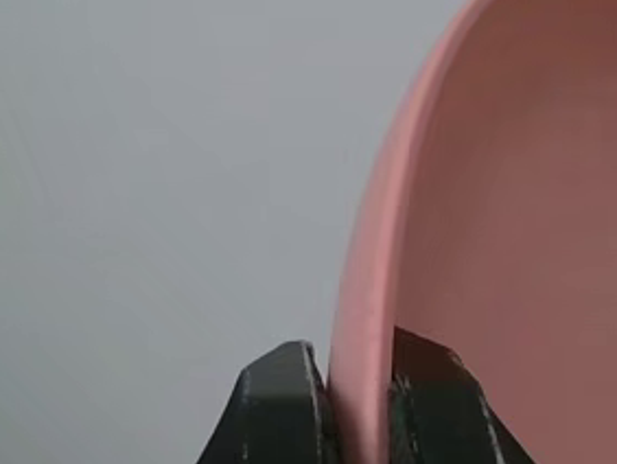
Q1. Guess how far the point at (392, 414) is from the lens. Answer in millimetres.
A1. 74 millimetres

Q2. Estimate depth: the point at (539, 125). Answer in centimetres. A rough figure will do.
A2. 15 centimetres

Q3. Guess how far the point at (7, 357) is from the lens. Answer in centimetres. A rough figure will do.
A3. 88 centimetres

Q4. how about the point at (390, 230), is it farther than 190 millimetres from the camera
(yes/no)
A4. no

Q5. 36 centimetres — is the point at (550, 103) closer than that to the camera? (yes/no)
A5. yes

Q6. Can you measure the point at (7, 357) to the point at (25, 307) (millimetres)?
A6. 80 millimetres

